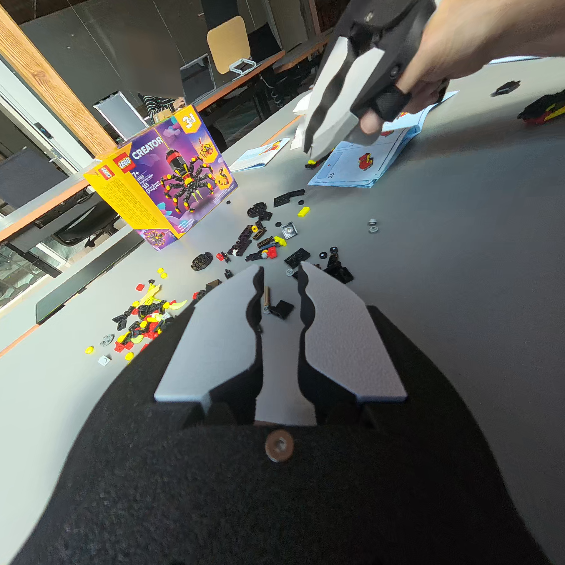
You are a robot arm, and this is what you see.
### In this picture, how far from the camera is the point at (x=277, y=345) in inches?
7.6

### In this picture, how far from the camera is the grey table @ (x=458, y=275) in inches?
6.9

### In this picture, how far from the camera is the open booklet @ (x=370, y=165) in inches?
12.0

